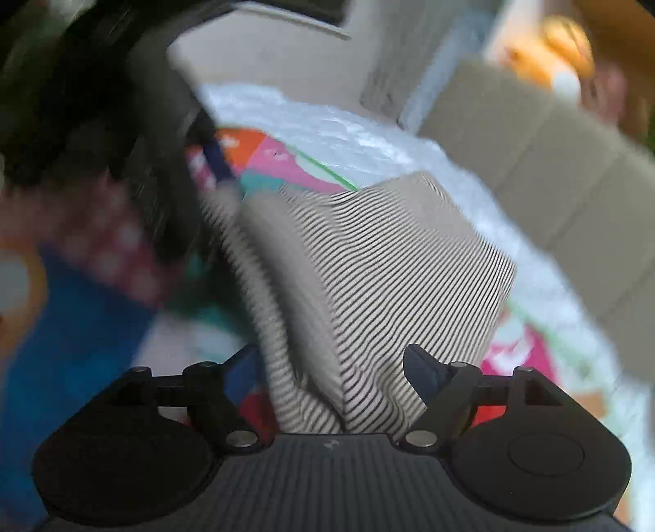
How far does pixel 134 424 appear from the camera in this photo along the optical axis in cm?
5.4

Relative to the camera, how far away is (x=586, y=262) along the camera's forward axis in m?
0.414

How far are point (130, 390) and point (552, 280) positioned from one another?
1.686 ft

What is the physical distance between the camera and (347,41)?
1173 mm

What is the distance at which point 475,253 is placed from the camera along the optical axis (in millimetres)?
226

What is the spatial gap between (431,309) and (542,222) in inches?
19.93

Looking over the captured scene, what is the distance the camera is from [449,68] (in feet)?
3.681

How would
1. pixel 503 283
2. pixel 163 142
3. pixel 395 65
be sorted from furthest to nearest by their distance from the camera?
pixel 395 65
pixel 503 283
pixel 163 142

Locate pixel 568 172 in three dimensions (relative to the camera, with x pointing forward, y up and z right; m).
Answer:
(0.439, 0.206, 0.469)

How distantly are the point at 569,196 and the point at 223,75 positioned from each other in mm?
1411

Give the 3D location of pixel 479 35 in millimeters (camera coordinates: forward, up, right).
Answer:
(958, 1123, 699)

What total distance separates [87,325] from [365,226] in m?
0.181

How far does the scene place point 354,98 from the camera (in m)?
1.408

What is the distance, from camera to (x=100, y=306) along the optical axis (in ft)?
0.446

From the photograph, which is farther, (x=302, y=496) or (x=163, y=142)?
(x=163, y=142)

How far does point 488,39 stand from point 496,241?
0.753m

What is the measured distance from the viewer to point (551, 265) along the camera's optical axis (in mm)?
426

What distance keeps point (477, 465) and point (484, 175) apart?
72.0 centimetres

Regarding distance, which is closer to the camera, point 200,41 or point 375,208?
point 375,208

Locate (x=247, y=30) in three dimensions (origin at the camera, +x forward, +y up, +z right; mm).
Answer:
(1006, 1109, -371)

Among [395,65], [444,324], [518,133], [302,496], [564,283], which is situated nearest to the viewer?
[302,496]

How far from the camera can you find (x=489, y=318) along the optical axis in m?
0.193

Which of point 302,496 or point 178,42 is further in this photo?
point 178,42
